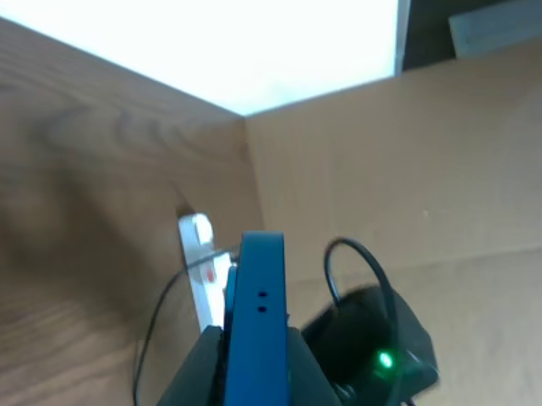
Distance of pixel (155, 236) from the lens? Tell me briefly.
Pixel (155, 236) is at a depth of 57.6 cm.
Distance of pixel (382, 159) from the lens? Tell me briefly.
Pixel (382, 159) is at a depth of 97.3 cm.
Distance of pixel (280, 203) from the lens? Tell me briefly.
Pixel (280, 203) is at a depth of 104.3 cm.
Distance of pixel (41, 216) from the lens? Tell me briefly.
Pixel (41, 216) is at a depth of 39.0 cm.
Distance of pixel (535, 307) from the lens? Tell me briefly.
Pixel (535, 307) is at a depth of 89.8 cm.
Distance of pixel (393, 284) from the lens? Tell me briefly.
Pixel (393, 284) is at a depth of 97.7 cm.
